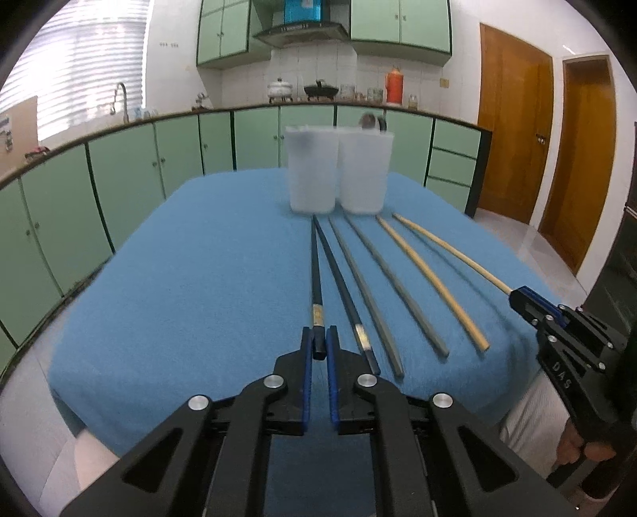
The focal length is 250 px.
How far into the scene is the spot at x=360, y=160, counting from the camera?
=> 30.7 cm.
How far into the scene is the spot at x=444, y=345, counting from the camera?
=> 15.6 cm.
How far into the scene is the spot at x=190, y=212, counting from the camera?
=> 35.0 cm.
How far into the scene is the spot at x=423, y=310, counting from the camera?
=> 19.4 cm.
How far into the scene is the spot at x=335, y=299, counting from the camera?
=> 20.2 cm.
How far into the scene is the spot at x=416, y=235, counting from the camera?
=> 30.5 cm.
